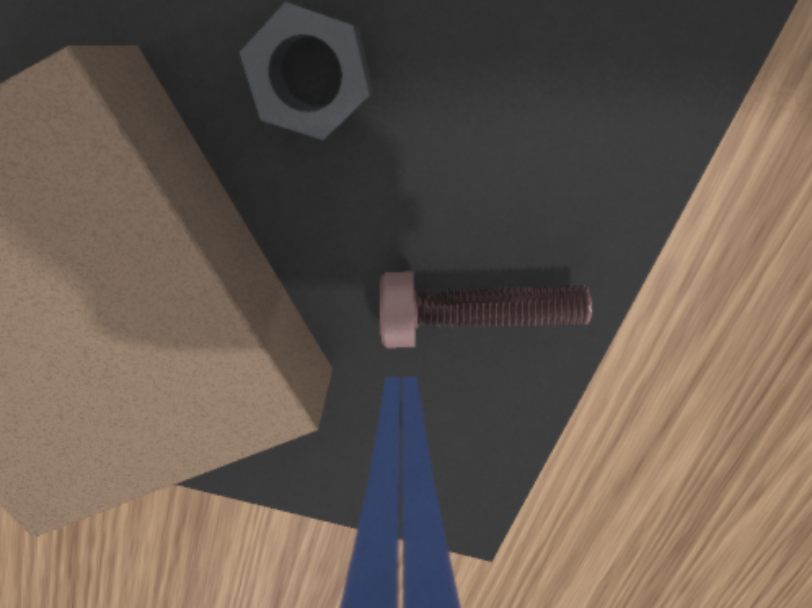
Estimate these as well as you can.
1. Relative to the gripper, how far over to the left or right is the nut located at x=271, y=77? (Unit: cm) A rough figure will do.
4 centimeters left
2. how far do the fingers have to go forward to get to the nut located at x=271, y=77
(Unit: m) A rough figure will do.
0.07 meters
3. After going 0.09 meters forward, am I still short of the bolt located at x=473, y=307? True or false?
False
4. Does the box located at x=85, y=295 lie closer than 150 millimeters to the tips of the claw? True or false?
True
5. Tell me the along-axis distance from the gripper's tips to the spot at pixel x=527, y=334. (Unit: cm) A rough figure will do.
8 centimeters
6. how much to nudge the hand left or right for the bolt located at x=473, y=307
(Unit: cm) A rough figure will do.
3 centimeters right
